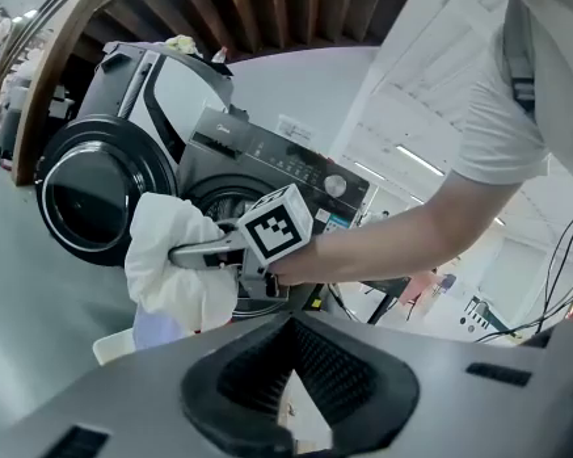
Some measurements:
**Question:** Tell which is farther away: the surface at 274,66 or the cloth located at 156,240.
(1) the cloth located at 156,240
(2) the surface at 274,66
**Answer:** 2

**Question:** how far away is the surface at 442,226 from the camera in this shot
(1) 4.1 inches
(2) 8.7 inches
(3) 18.4 inches
**Answer:** 2

**Question:** depth from camera for the surface at 276,255
(1) 38.5 inches
(2) 77.8 inches
(3) 9.5 inches
(4) 19.1 inches
**Answer:** 3

